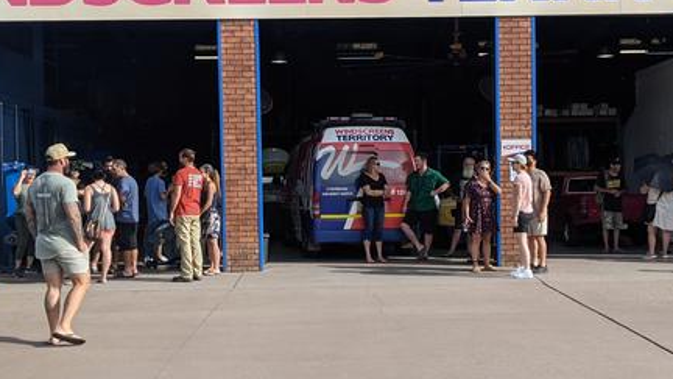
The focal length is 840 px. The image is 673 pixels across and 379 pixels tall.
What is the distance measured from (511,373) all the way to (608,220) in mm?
9124

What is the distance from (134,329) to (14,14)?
19.8 ft

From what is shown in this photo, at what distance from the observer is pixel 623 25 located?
55.1 feet

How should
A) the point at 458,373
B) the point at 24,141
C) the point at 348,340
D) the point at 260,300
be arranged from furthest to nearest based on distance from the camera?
the point at 24,141
the point at 260,300
the point at 348,340
the point at 458,373

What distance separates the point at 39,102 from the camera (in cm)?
1672

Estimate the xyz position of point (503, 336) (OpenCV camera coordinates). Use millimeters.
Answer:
(1583, 1381, 7994)

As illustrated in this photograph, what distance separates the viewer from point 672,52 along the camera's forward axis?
66.3 feet

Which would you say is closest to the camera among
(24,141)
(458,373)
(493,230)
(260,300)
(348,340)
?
(458,373)

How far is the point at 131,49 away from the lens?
19.5 m

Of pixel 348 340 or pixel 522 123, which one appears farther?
pixel 522 123

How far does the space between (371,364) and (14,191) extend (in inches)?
297

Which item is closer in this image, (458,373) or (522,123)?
(458,373)

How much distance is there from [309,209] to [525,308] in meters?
5.70

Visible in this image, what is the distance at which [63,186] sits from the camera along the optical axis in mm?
7759

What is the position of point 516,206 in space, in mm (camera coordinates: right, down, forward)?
(2494, 236, 11644)

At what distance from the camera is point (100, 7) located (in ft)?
40.3

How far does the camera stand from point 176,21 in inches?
505

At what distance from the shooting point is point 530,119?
42.1ft

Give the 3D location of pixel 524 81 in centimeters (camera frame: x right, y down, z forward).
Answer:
(289, -165, 1283)

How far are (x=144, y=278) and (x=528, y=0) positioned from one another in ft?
23.3

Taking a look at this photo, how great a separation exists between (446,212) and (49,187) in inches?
338

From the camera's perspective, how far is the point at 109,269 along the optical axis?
13305mm
